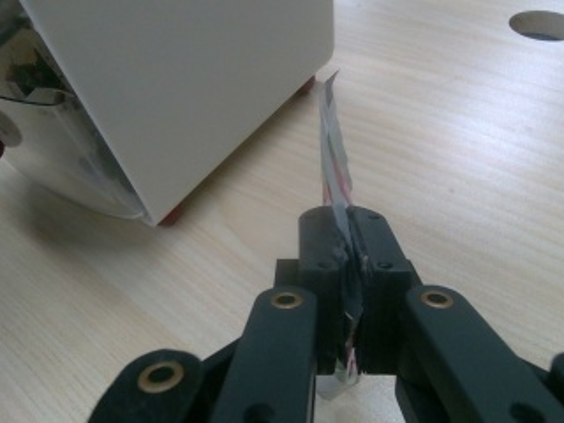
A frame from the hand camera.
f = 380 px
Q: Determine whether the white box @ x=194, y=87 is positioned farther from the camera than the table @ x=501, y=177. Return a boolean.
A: False
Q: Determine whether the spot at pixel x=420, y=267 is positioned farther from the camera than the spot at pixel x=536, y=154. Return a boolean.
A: False
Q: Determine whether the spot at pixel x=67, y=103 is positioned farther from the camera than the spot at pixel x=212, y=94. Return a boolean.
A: False
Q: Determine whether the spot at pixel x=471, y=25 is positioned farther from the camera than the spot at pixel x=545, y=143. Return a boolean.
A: True
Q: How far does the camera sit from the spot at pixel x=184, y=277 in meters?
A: 0.171m
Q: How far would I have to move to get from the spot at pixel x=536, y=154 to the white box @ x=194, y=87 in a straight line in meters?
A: 0.174m
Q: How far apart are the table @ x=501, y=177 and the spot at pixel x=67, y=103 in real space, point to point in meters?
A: 0.189m
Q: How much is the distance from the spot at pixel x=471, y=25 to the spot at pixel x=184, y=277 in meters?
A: 0.276m
